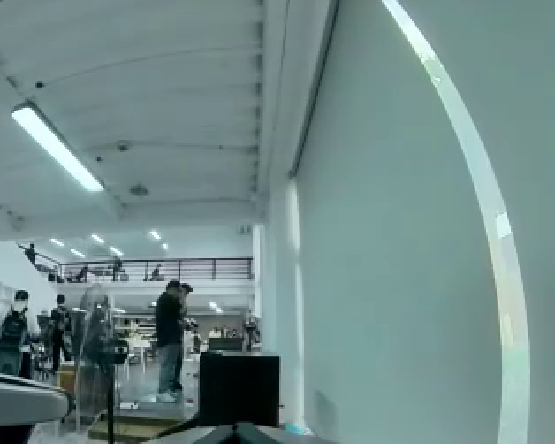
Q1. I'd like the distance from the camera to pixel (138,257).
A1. The distance from the camera to pixel (138,257) is 3.8 meters.

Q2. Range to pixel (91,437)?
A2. The distance between the lens and pixel (91,437) is 1.7 meters.

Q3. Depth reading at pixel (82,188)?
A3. The image puts pixel (82,188) at a depth of 2.9 meters.

